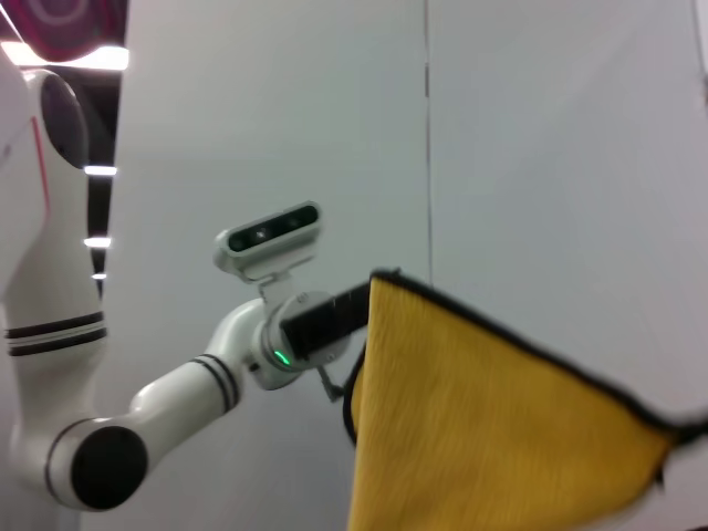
The spot at pixel (249,219): less than 2000 millimeters from camera? Yes.
Ranking the spot at pixel (160,510) and the spot at pixel (81,403) by distance from the camera, which comes out farther? Use a full sentence. Between the spot at pixel (160,510) and the spot at pixel (81,403), the more distant from the lens is the spot at pixel (160,510).
How far do you reckon the spot at pixel (343,462) is from the spot at pixel (83,447)? Use a full sentence. The distance separating the spot at pixel (343,462) and the spot at pixel (83,447) is roughly 353 millimeters.
For this image, determine the depth of the spot at pixel (83,447). Use a full sentence. The estimated depth of the spot at pixel (83,447) from the camera is 485 millimeters.
depth of the spot at pixel (210,121)
Use a full sentence. The depth of the spot at pixel (210,121) is 839 millimeters.
Please give distance of the spot at pixel (210,121) from the spot at pixel (249,219). Use a full sentence. The Euclidean distance from the spot at pixel (210,121) to the spot at pixel (249,219) measures 136 millimeters.
